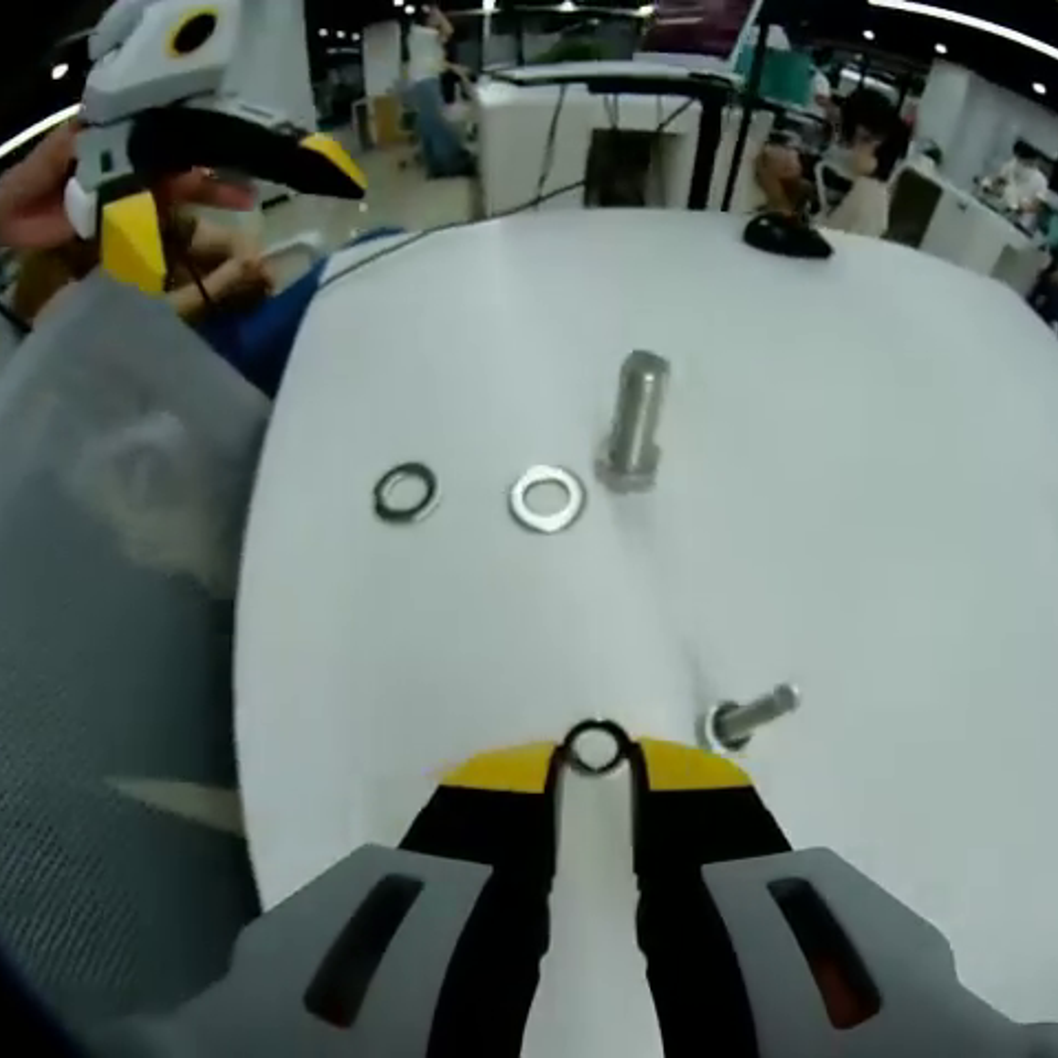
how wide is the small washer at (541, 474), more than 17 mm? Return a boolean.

True

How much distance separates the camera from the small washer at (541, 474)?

224 mm.

